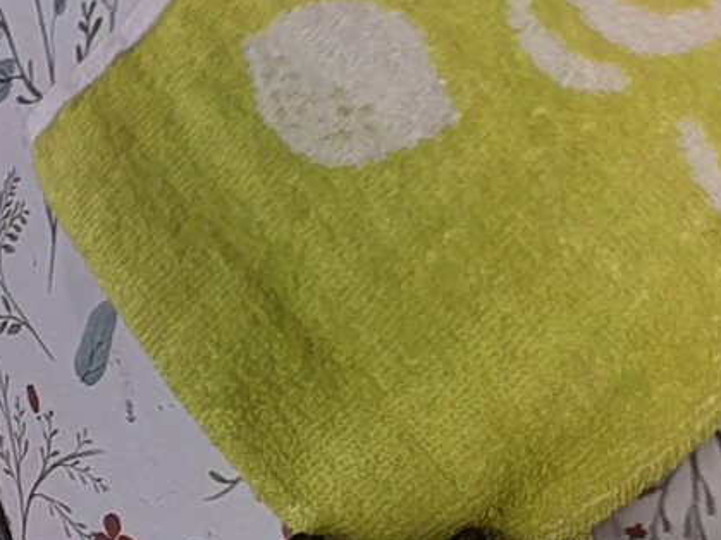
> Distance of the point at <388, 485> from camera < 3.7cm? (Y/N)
N
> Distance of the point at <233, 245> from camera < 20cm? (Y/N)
Y
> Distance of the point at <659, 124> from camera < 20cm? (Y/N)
Y
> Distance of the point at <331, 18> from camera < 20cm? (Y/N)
Y
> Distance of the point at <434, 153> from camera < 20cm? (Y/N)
Y
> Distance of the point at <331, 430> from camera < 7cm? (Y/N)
N
